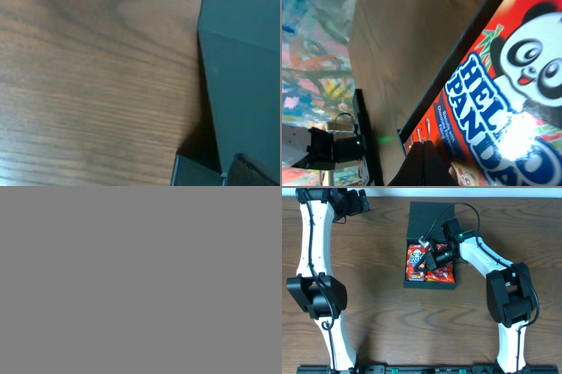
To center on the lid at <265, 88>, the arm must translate right.
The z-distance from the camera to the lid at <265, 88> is 33.8 cm.
